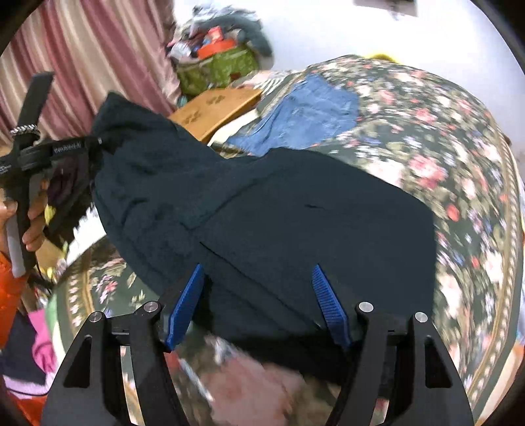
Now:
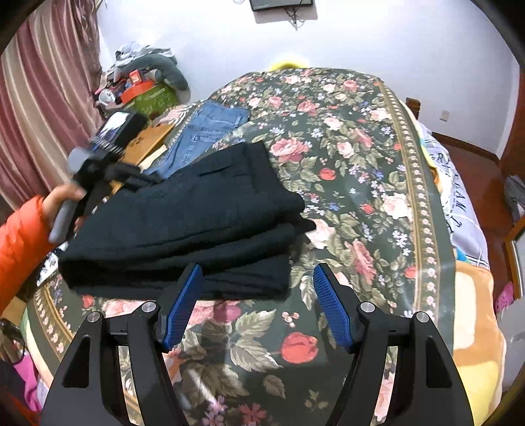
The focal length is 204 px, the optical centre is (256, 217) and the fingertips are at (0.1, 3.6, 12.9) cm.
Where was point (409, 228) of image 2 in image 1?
[497, 295]
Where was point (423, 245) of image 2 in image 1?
[501, 317]
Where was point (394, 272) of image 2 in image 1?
[476, 337]
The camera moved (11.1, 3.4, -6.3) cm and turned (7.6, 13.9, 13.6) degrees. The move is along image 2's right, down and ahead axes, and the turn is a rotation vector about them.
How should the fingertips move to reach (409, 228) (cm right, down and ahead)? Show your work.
In image 1: (497, 295)
Lens distortion: too large to triangulate
Estimated depth ~ 24.7 cm
Right of the camera ~ 23.4 cm
Down from the camera ~ 1.7 cm
From the fingertips = (right, down, depth) - fingertips = (23.4, 1.7, 24.7) - (0.1, 3.6, 12.9) = (23.3, -1.9, 11.8) cm
Would the fingertips close on that exact spot? no
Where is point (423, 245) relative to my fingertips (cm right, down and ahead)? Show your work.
In image 1: (501, 317)
Lens distortion: too large to triangulate
Estimated depth ~ 21.7 cm
Right of the camera ~ 23.9 cm
Down from the camera ~ 4.1 cm
From the fingertips = (right, down, depth) - fingertips = (23.9, 4.1, 21.7) - (0.1, 3.6, 12.9) = (23.8, 0.5, 8.8) cm
Would the fingertips close on that exact spot? no
